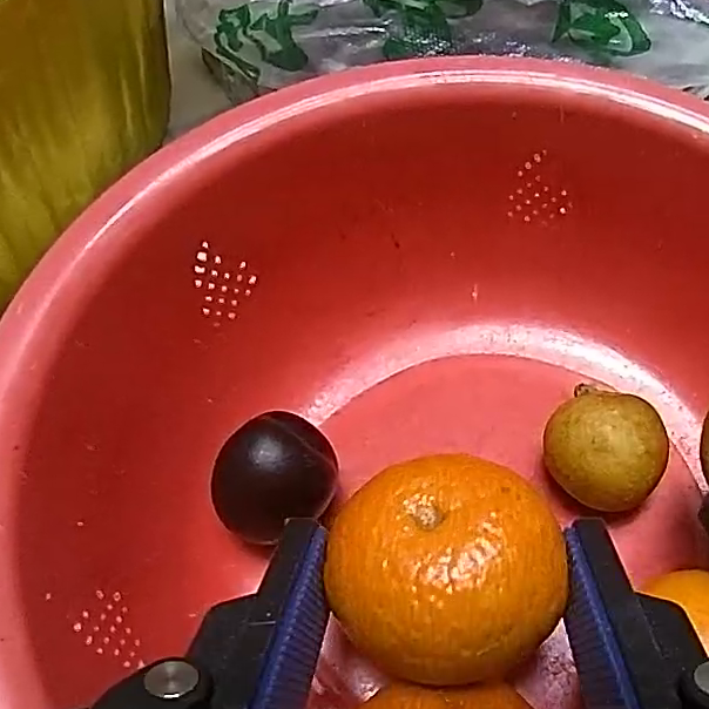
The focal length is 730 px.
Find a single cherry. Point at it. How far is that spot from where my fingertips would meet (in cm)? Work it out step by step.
Where the fingertips would meet: pixel (440, 545), depth ≈ 13.1 cm
Single cherry: pixel (275, 477), depth ≈ 13.7 cm
Forward = object depth - fingertip depth = 13.7 - 13.1 = 0.6 cm
Right of the fingertips ≈ -3.2 cm
Down from the fingertips ≈ -1.1 cm
Distance = √(forward² + right² + down²) = √(0.6² + (-3.2)² + (-1.1)²) = 3.4 cm
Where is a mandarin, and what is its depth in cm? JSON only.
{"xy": [448, 568], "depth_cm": 10.3}
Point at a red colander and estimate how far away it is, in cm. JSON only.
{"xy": [349, 263], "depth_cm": 17.6}
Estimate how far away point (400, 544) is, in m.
0.105
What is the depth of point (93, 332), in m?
0.129
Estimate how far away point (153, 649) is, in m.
0.121
